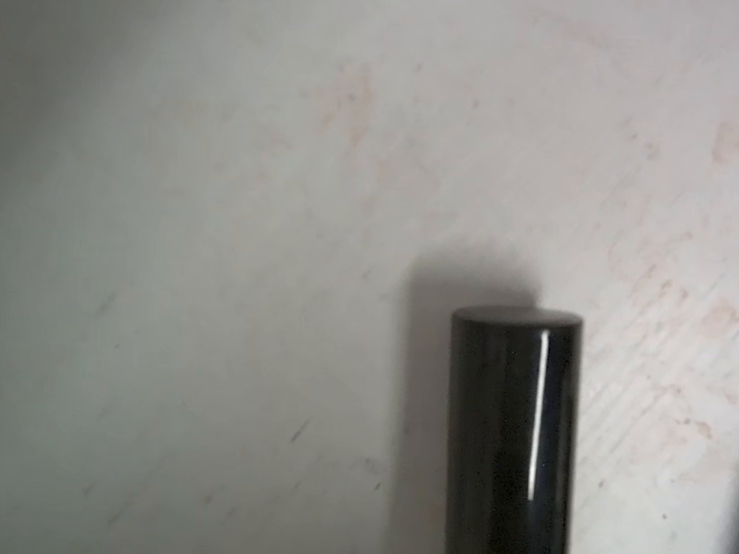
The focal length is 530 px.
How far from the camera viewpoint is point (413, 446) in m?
0.088

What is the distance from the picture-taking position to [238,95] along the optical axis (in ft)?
0.279

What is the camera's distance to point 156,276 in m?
0.087

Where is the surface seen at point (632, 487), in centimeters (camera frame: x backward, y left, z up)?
(-8.8, -4.8, -3.6)

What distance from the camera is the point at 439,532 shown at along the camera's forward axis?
0.293 ft

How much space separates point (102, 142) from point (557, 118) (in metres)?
0.065

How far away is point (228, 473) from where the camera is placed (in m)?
0.089

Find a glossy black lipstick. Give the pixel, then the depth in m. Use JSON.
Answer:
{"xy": [511, 465], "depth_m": 0.069}

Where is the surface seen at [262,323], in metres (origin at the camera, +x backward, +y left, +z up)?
(-0.087, 0.015, -0.007)

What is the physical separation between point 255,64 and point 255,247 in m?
0.024

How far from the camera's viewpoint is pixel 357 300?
8.7cm

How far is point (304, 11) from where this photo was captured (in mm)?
84

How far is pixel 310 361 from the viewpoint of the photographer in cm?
8.8

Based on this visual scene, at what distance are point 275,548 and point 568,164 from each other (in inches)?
2.97

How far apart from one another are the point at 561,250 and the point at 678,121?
0.095 feet
